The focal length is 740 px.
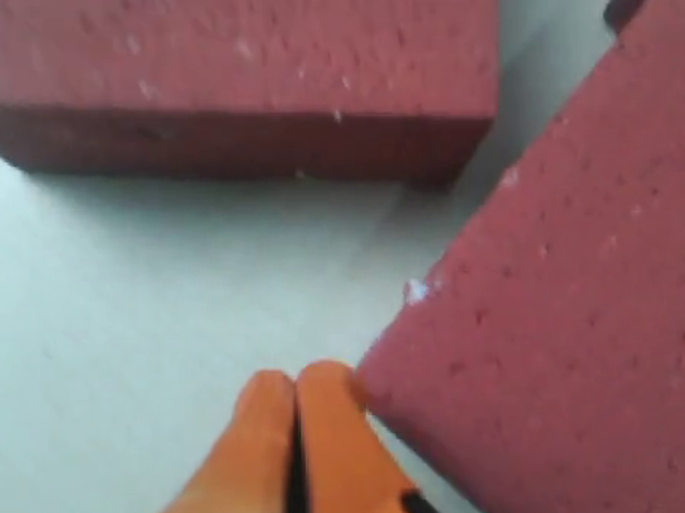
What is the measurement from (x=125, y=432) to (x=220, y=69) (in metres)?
0.096

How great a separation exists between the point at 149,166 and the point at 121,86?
0.136 ft

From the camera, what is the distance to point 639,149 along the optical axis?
0.453 feet

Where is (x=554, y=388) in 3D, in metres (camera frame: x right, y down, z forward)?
(0.037, 0.023, 0.134)

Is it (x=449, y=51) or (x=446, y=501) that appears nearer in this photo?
(x=449, y=51)

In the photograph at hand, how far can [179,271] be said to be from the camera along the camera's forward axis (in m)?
0.192

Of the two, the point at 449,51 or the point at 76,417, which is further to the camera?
the point at 76,417

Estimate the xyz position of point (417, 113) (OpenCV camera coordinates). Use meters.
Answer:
(0.015, -0.028, 0.147)

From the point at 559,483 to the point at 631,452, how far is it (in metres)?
0.014

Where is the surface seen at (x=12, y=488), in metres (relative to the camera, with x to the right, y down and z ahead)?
(-0.082, 0.058, 0.185)

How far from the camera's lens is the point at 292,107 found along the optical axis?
14.6 cm

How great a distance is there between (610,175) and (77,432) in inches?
5.47

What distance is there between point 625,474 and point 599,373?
0.017m

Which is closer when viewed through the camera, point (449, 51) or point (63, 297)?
point (449, 51)

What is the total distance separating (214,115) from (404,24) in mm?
42

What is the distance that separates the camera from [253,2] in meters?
0.148

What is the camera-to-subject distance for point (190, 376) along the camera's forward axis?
18.9 centimetres

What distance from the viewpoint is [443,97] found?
14.7 centimetres

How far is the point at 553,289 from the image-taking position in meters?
0.135

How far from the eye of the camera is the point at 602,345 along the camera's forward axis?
134 millimetres

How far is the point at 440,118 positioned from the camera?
0.149 meters
